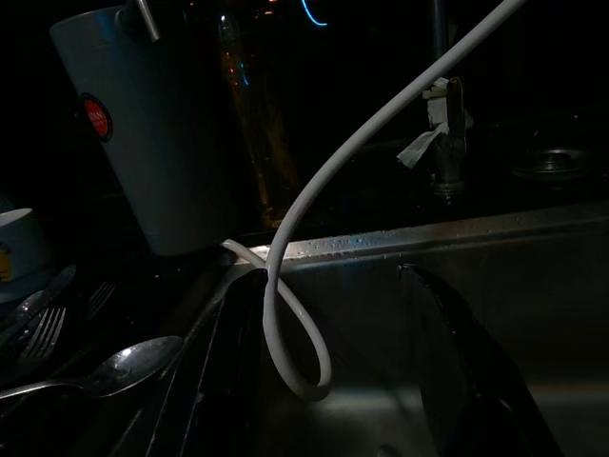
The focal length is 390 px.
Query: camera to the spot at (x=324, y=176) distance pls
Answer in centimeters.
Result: The camera is 28.8 centimeters from the spot at (x=324, y=176).
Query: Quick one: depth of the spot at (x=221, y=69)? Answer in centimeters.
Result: 40.2 centimeters from the camera.
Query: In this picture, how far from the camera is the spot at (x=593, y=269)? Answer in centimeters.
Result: Roughly 34.9 centimeters from the viewpoint.
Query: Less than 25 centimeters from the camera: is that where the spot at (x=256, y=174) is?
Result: no
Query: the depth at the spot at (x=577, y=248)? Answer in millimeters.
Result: It's roughly 347 millimeters from the lens.
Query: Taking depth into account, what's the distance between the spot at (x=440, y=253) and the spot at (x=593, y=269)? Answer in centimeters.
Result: My estimate is 13.5 centimeters.
